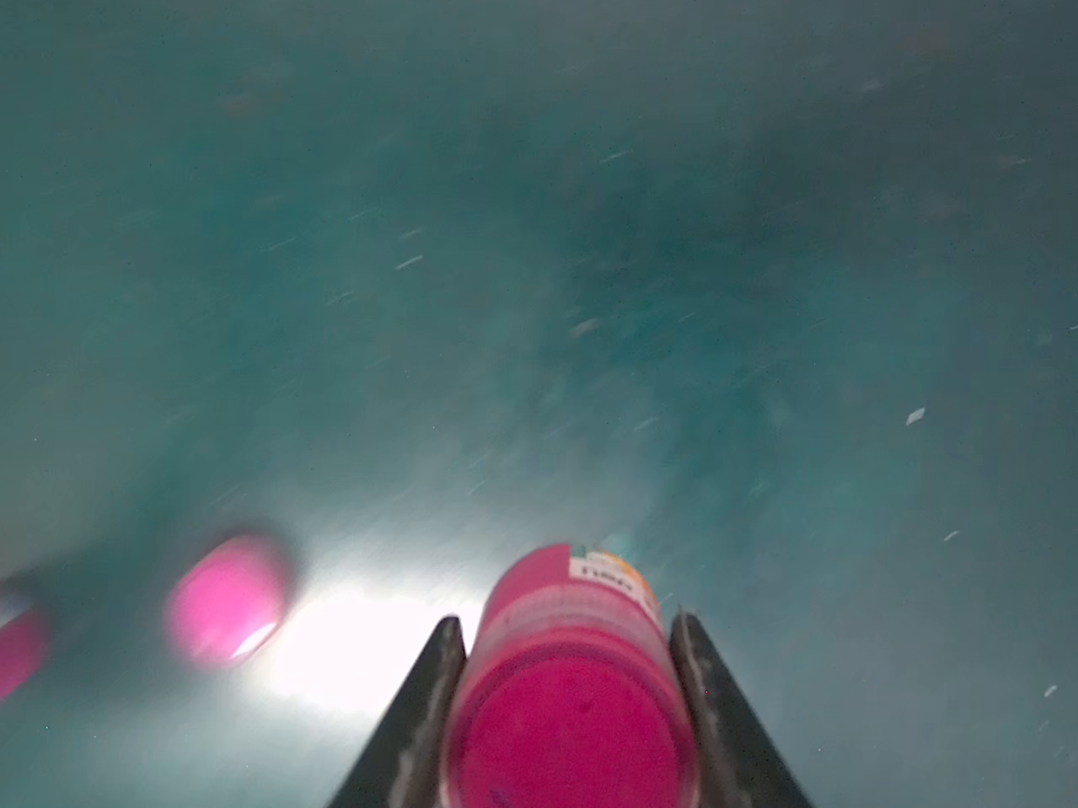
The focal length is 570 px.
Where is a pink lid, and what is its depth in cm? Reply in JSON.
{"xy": [227, 603], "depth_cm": 18.6}
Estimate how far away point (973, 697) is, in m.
0.193
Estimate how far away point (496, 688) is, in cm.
7.0
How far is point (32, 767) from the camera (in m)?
0.205
